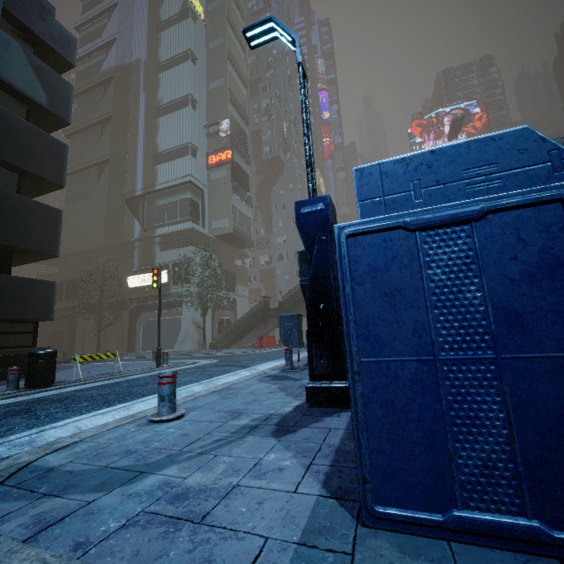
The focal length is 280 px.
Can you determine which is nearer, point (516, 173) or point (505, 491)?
point (505, 491)

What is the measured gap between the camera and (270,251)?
47688mm

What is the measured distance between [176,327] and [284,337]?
74.2ft

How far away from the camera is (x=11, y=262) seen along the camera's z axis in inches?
398

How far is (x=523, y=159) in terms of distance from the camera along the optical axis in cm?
146

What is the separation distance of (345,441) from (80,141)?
49.4 m

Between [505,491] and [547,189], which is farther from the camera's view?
[547,189]

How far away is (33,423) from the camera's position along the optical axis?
3877 millimetres

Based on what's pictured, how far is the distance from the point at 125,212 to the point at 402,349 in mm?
36580

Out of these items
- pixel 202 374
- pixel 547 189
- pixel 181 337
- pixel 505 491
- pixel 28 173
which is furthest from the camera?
pixel 181 337

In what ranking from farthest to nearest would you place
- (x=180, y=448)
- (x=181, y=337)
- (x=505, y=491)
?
(x=181, y=337) → (x=180, y=448) → (x=505, y=491)

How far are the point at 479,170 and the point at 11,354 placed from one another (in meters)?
13.3

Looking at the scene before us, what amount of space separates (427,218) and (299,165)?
58.0 m

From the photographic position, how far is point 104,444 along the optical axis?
2.88m

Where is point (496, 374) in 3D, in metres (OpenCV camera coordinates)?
(1.03, 0.45, 1.35)

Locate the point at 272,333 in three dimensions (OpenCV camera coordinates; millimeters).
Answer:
(-1488, 8289, 45344)

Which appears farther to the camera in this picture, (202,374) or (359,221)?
(202,374)

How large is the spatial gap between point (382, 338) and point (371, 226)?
2.13 ft

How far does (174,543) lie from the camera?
1.42 meters

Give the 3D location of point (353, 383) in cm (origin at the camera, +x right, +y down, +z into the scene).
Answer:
(40, 57, 157)

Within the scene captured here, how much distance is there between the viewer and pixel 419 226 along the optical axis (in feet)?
5.16

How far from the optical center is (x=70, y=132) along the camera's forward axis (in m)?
38.0

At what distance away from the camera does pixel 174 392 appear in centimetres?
374
